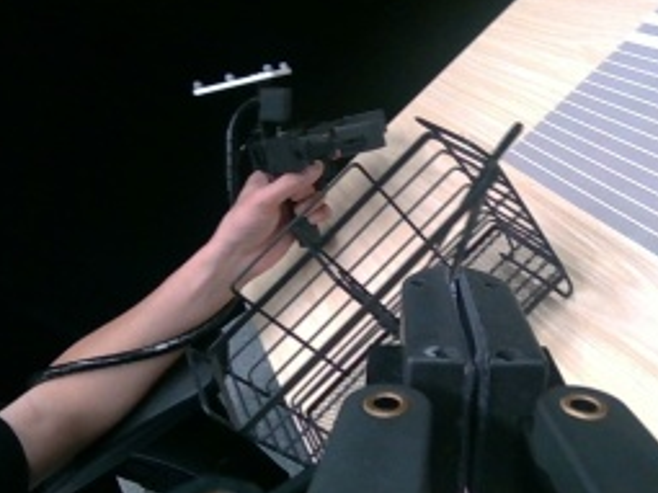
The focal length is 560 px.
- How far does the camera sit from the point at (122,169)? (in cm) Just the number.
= 122.0
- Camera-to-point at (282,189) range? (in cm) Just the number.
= 50.8
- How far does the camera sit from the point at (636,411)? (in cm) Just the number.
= 29.4
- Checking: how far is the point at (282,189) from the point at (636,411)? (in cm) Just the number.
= 33.4
